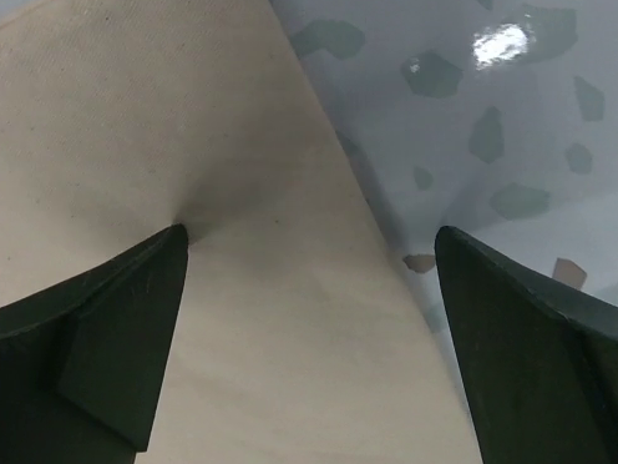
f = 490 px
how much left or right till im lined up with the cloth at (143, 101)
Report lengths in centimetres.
4.5 centimetres to the left
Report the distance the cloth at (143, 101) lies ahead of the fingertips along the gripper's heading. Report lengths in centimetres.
1.9 centimetres
